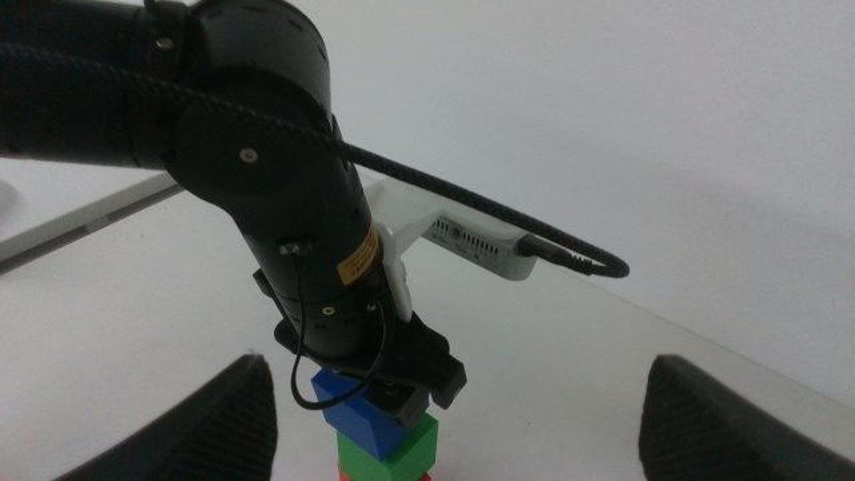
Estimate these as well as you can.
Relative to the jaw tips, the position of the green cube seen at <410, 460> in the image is lower.
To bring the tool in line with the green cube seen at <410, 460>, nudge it left.
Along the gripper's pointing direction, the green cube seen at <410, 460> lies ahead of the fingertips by 22.5 cm.
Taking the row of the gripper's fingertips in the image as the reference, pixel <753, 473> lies below it.
